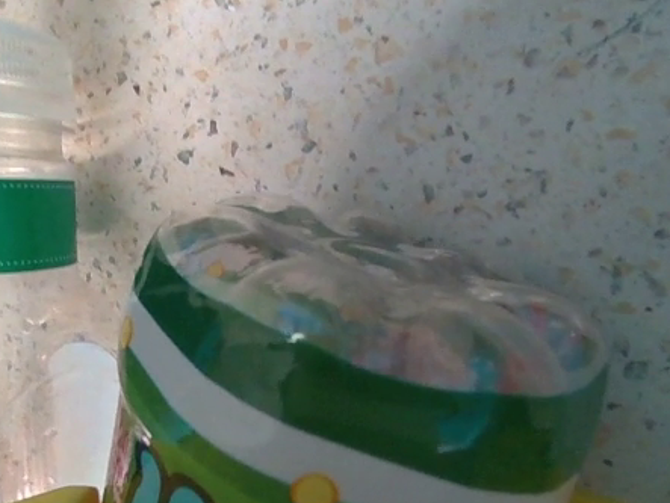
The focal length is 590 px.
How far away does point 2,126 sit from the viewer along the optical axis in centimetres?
11.7

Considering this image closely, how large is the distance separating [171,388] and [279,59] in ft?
0.254

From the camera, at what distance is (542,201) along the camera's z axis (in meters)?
0.099

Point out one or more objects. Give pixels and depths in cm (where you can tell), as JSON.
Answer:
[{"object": "green band", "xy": [34, 227]}, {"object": "green-labelled bottle", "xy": [338, 441], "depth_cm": 5.8}]

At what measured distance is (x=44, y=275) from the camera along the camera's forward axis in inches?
6.25

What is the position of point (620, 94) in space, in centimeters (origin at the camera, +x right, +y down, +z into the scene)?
(4.2, -2.3, 9.3)

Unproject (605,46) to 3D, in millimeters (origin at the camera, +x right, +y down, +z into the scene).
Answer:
(40, -31, 93)

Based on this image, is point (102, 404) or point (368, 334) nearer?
point (368, 334)

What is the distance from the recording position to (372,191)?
0.369 ft

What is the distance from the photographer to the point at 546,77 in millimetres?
97

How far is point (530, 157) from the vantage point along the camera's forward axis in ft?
0.326

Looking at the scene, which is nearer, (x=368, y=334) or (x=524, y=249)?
(x=368, y=334)

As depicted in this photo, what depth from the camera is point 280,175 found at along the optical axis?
0.121m

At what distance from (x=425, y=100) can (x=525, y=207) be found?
0.025m

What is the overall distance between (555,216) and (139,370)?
69 mm

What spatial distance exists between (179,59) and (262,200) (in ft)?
0.129

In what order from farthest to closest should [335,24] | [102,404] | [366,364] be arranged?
1. [102,404]
2. [335,24]
3. [366,364]

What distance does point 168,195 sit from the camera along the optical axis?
13.6cm
